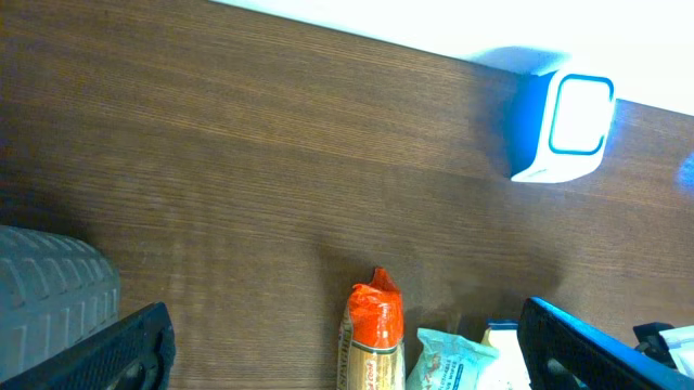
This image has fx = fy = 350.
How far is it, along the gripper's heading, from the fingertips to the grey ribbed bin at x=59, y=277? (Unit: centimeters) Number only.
11.3
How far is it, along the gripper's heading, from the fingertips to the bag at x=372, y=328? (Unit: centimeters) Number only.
17.2
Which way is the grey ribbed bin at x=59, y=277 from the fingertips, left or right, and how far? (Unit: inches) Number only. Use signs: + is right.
-7.6
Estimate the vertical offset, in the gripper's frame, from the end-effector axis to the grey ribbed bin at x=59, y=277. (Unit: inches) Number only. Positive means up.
-3.1
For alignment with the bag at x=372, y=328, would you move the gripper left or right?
right
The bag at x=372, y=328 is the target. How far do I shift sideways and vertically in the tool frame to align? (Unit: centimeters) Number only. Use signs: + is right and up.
[2.3, -18.7]
